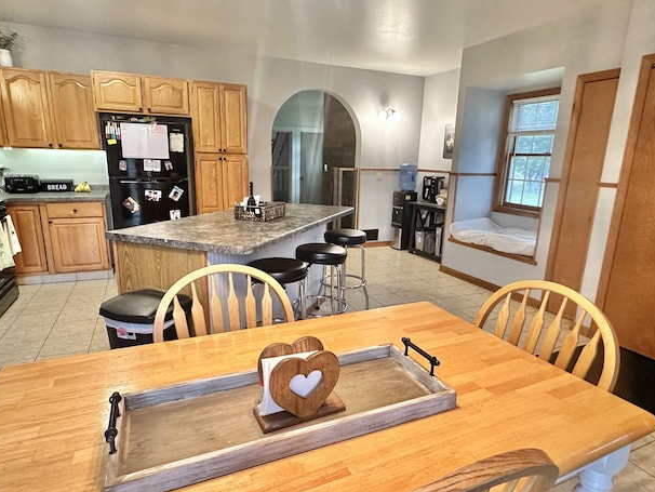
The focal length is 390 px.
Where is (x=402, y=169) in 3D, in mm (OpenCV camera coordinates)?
(1194, -1215, 6164)

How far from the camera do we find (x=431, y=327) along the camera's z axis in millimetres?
1395

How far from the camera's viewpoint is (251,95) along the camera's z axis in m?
5.20

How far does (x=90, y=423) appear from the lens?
87 centimetres

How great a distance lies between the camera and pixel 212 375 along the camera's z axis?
41.8 inches

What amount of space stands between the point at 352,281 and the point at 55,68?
4024 millimetres

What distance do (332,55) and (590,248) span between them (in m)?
3.74

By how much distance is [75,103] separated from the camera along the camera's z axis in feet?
13.8

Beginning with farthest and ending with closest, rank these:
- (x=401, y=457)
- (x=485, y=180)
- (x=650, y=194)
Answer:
(x=485, y=180) > (x=650, y=194) > (x=401, y=457)

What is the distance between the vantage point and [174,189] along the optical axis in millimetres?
4449

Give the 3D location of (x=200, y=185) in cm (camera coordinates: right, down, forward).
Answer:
(-151, -72, 466)

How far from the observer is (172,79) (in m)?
4.36

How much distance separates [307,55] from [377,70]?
1.28m

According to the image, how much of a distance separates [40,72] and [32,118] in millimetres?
465

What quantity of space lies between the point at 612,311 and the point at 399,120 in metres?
4.12

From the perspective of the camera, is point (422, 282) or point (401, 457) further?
point (422, 282)

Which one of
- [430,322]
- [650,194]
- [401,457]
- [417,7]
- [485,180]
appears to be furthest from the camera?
[485,180]

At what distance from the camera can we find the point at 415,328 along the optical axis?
4.53 feet

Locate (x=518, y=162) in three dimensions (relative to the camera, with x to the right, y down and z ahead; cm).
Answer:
(236, -103, 479)

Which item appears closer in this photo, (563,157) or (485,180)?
(563,157)

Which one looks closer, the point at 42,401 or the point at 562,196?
the point at 42,401

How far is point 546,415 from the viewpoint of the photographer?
0.92 m

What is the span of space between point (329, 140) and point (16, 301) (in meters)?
5.32
